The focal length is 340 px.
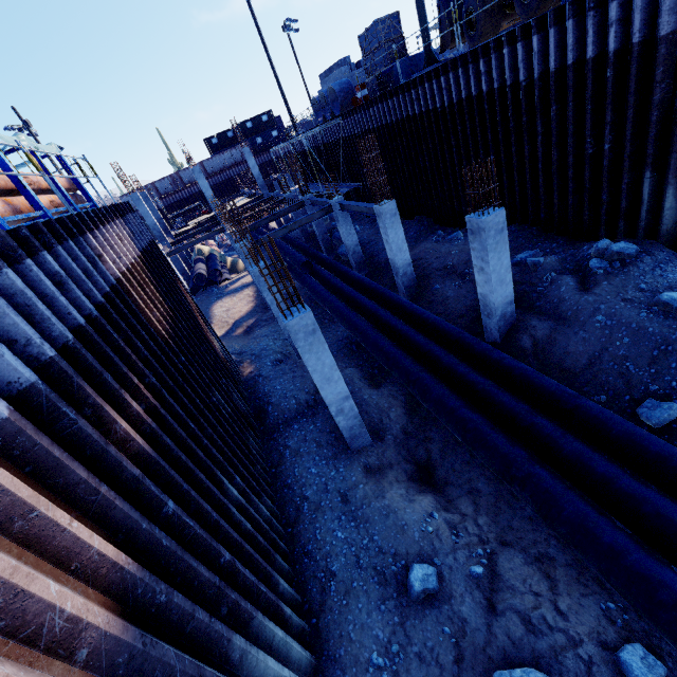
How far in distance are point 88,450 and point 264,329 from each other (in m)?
13.9

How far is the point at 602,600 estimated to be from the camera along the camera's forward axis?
505 centimetres

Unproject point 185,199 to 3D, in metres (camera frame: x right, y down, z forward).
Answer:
(-23.57, -21.45, 52.19)

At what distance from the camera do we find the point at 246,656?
13.0 ft

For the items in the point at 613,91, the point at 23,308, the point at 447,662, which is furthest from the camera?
the point at 613,91

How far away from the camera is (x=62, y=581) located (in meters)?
2.47

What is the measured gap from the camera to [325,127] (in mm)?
23250

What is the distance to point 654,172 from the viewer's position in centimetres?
816

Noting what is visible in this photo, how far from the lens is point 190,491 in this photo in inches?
183

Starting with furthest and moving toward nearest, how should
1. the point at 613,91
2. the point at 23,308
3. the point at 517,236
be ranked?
1. the point at 517,236
2. the point at 613,91
3. the point at 23,308

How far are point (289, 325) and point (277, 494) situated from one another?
473 cm

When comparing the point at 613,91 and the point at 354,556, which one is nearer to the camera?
the point at 354,556

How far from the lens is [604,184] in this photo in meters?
9.23

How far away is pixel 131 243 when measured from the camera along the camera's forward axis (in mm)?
8359

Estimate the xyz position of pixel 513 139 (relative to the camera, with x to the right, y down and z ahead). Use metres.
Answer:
(5.70, -6.49, 11.02)

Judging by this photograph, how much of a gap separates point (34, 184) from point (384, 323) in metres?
9.22

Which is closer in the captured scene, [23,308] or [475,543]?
[23,308]

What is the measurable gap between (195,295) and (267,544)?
21756 mm

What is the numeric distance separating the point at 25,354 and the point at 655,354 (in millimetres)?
10380

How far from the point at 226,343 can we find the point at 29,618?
16.7m

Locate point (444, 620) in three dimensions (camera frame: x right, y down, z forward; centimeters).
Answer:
(176, 467, 560)

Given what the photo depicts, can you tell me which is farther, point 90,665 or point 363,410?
point 363,410

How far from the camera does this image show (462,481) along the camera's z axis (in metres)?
8.06
